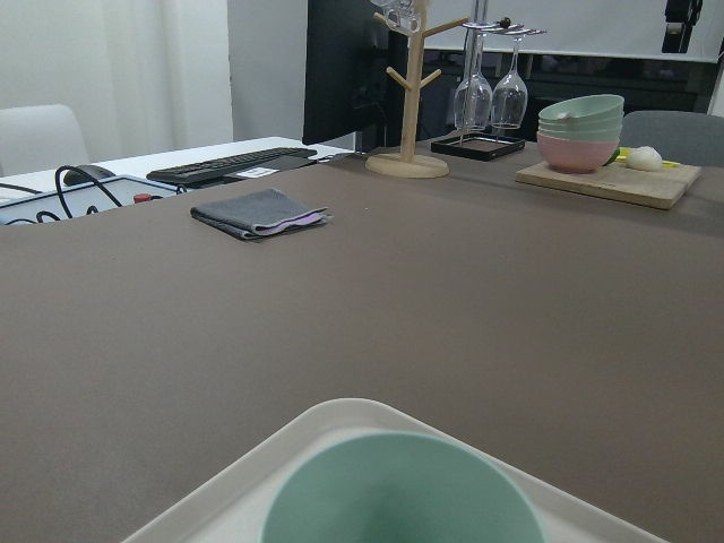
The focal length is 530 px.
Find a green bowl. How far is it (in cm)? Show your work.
Location: (393, 487)
Opposite edges: (283, 487), (516, 487)
Span in pixels = 516 - 283 = 233 px
Real span: about 9.3 cm
Depth = focal length * real span / span in pixels = 530 * 9.3 / 233 = 21.2 cm
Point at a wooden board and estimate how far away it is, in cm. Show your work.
Location: (660, 189)
Opposite edges: (524, 182), (688, 187)
Span in pixels = sqrt((688 - 524)^2 + (187 - 182)^2) = 164 px
Real span: about 25.2 cm
Depth = focal length * real span / span in pixels = 530 * 25.2 / 164 = 81.4 cm
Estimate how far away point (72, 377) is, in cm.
33.4
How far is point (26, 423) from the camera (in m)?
0.292
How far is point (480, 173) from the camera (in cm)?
93.5
